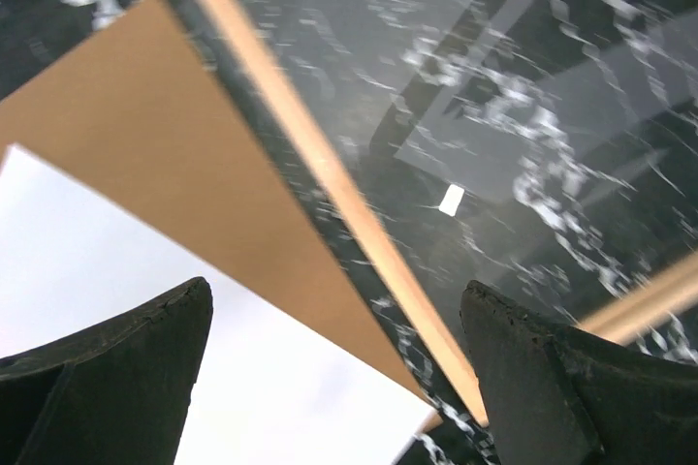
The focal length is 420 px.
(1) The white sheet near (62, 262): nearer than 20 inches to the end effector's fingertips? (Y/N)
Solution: Y
